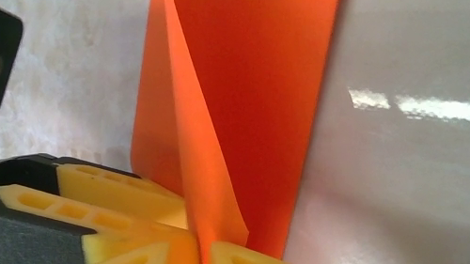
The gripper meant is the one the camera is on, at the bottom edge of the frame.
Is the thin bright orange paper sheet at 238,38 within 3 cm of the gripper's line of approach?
No

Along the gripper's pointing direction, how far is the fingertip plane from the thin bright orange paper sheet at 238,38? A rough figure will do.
5 cm

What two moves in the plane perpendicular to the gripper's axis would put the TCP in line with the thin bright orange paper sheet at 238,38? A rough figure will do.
2 cm right / 4 cm up

